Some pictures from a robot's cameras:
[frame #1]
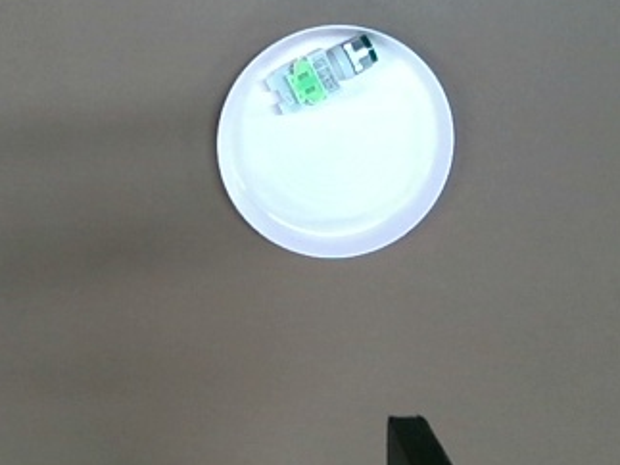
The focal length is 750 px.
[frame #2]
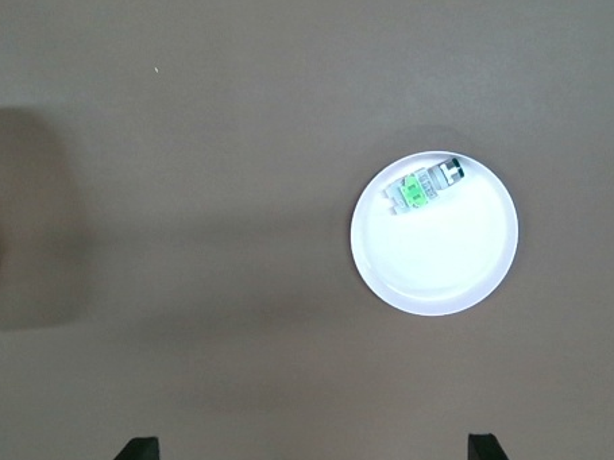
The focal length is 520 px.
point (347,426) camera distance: 63.3 cm
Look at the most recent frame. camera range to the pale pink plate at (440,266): 58.8 cm
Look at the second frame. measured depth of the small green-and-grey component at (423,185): 54.8 cm
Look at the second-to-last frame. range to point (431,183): 60.6 cm
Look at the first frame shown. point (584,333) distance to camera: 66.8 cm
